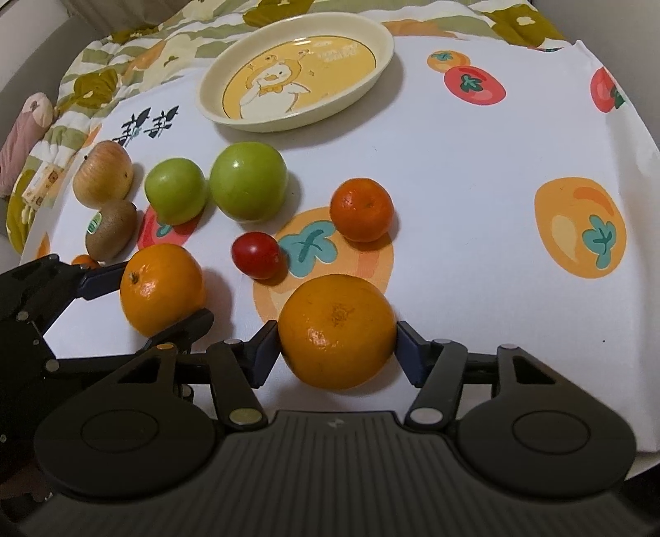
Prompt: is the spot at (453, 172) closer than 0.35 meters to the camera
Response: yep

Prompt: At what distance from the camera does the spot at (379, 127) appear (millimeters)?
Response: 232 millimeters

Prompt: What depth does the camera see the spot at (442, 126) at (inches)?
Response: 8.7 inches

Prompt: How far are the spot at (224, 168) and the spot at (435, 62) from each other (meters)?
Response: 0.231 meters

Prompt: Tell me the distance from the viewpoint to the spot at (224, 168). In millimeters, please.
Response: 186 millimeters

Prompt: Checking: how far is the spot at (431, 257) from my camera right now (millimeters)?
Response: 185 millimeters

